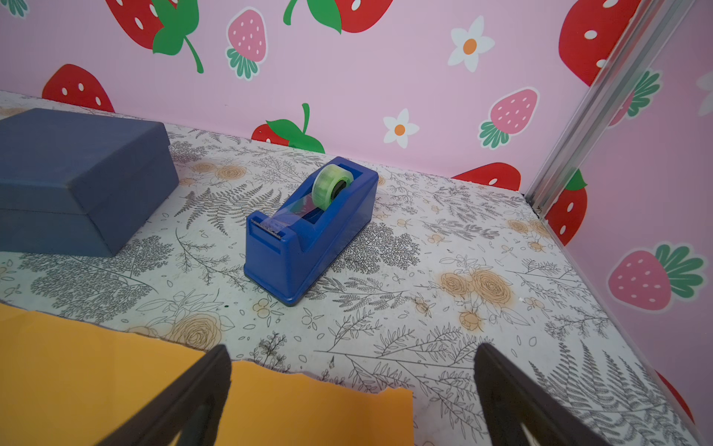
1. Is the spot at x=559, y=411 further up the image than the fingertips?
No.
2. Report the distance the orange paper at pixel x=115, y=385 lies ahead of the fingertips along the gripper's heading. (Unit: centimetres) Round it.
Around 4 centimetres to go.
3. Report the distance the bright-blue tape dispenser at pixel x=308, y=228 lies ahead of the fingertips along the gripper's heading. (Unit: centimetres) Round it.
Around 13 centimetres to go.
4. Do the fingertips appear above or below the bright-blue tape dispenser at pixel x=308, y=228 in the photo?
In the photo, the fingertips are below the bright-blue tape dispenser at pixel x=308, y=228.
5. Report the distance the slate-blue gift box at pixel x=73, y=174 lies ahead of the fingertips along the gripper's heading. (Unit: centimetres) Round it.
Around 13 centimetres to go.
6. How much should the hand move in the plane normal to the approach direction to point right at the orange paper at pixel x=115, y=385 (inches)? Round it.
To center the orange paper at pixel x=115, y=385 on the tool axis, the gripper moves 6 inches left and 3 inches down.
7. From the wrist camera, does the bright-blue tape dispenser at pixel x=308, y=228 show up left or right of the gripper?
I'd say left.
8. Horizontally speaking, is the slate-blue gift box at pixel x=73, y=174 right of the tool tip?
No.
